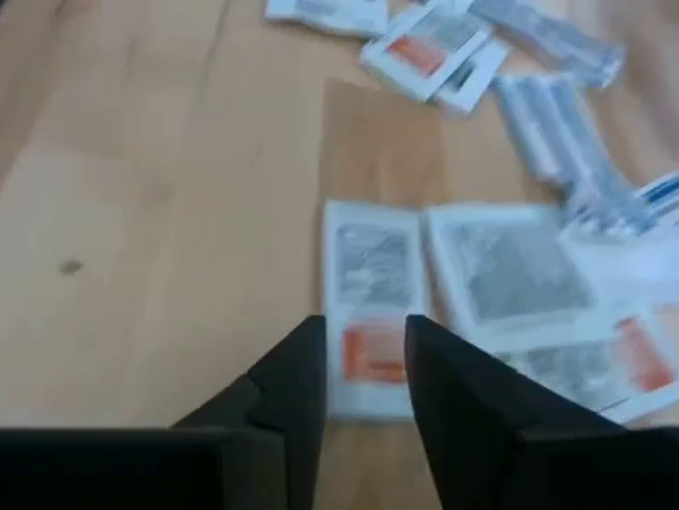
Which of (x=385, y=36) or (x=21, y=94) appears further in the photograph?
(x=385, y=36)

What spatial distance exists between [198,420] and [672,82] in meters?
0.276

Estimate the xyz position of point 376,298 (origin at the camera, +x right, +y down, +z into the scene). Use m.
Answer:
(0.011, 0.012, 0.131)

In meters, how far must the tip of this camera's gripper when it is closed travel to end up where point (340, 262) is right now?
0.031

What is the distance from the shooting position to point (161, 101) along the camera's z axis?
14.8 cm

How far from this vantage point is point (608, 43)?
23.8cm

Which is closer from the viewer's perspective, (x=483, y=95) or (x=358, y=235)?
(x=358, y=235)

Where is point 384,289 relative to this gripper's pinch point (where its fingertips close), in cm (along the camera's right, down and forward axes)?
(0.6, -1.0, 2.3)

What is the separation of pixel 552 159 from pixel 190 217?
0.444 ft

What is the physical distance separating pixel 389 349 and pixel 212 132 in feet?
0.288

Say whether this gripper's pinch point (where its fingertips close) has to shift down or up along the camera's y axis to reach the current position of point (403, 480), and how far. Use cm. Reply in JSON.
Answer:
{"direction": "down", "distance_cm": 3.5}

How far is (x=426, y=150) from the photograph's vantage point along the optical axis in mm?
166

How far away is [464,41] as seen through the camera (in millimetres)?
199

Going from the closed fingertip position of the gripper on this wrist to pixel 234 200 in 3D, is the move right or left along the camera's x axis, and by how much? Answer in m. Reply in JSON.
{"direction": "left", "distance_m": 0.038}

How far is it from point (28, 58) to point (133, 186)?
0.201 feet

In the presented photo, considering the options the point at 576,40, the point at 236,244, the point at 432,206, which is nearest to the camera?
the point at 236,244

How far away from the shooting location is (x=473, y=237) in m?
0.149

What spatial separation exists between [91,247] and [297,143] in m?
0.071

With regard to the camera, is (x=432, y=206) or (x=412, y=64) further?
(x=412, y=64)

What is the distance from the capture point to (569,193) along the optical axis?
0.172 metres

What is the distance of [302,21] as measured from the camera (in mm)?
185

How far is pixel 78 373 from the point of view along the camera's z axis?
10.3cm

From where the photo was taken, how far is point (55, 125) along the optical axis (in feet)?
0.439

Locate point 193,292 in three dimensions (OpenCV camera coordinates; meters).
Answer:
(-0.038, 0.010, 0.119)

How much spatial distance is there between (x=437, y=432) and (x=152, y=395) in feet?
0.212

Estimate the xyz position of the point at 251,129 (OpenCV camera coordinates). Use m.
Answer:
(-0.029, -0.041, 0.151)

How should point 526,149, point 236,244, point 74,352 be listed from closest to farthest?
point 74,352 < point 236,244 < point 526,149
